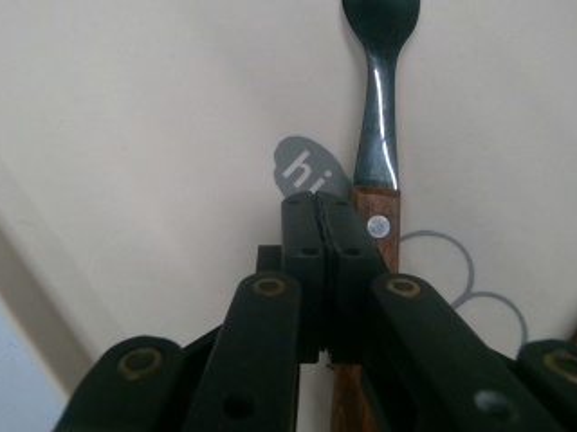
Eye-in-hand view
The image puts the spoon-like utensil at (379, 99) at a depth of 12 centimetres.
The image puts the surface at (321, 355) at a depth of 10 centimetres.
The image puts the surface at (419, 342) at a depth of 5 centimetres.
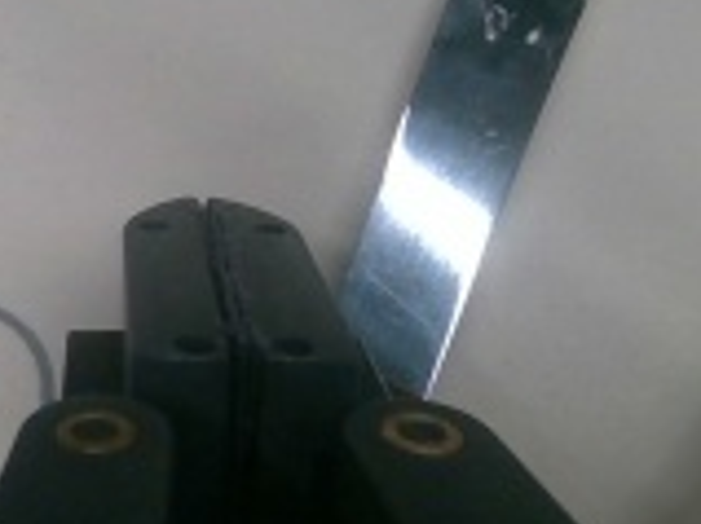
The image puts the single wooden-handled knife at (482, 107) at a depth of 12 centimetres.
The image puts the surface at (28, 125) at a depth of 11 centimetres.
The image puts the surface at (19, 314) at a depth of 11 centimetres.
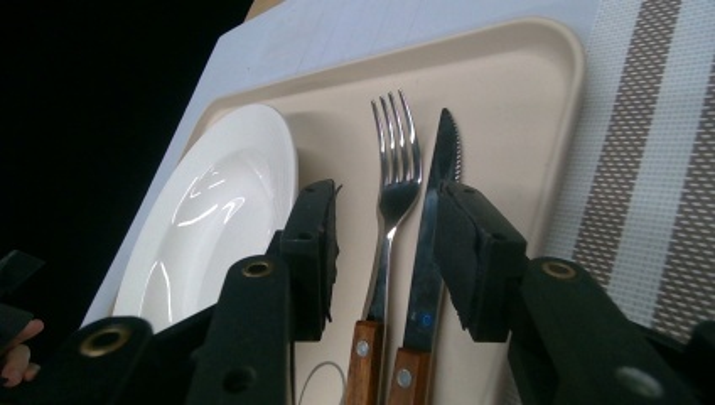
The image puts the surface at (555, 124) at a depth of 13 centimetres.
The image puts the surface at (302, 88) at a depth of 27 centimetres.
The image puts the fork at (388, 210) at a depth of 17 centimetres.
